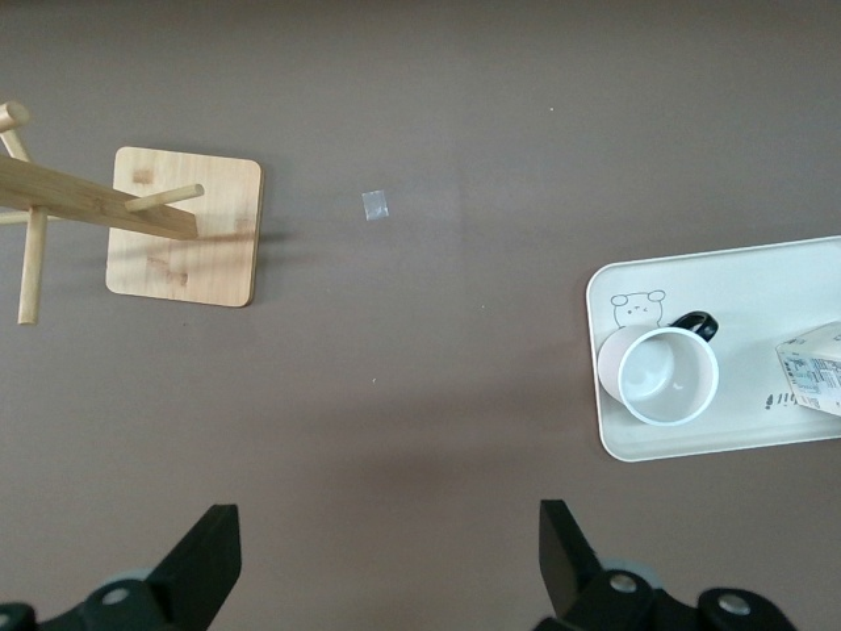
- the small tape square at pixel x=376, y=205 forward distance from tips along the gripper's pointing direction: 408 millimetres
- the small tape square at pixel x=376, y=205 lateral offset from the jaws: left by 43 millimetres
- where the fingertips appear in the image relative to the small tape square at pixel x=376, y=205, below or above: below
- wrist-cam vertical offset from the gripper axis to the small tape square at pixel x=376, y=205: up by 153 millimetres
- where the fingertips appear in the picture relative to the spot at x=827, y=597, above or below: above
